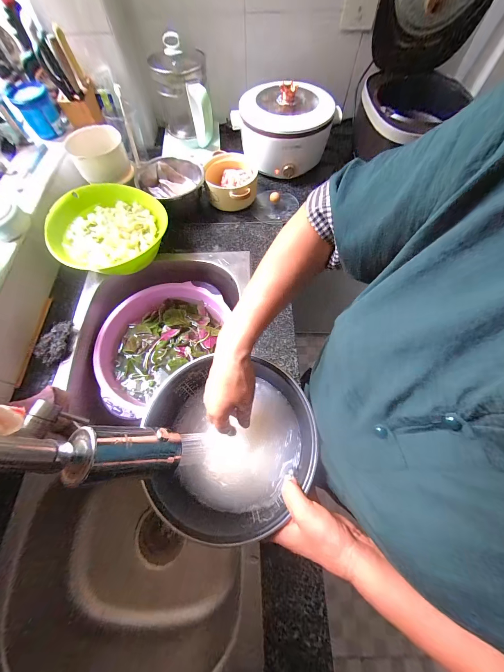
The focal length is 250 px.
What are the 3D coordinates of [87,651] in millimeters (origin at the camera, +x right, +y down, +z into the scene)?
(-263, 504, 396)

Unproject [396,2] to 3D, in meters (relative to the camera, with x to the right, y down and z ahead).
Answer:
(0.390, -0.899, 0.667)

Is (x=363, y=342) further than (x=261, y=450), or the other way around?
(x=261, y=450)

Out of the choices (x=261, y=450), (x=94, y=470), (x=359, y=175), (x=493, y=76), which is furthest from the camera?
(x=493, y=76)

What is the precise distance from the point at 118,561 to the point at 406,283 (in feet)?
2.295

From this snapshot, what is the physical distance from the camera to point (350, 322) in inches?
10.07

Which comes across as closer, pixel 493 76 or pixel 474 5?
pixel 474 5

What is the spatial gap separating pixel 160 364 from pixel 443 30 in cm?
114.5

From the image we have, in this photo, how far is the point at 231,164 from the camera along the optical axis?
0.722 metres

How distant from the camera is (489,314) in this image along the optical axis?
16.2cm

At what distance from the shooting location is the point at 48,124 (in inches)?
26.05

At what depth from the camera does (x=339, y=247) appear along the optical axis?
27.4 cm

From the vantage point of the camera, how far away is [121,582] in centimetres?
47.6

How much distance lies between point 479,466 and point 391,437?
5.7cm

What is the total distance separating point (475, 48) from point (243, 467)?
50.80 inches

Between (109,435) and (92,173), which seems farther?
(92,173)

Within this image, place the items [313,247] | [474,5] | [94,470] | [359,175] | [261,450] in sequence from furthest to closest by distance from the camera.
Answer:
[474,5], [261,450], [313,247], [359,175], [94,470]

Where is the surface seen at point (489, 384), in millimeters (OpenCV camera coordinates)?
(155, 32, 161)

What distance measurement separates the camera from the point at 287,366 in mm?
511

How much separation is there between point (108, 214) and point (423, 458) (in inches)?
29.75

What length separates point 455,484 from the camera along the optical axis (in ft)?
0.558

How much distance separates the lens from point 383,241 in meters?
0.238

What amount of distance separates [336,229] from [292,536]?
1.144 feet
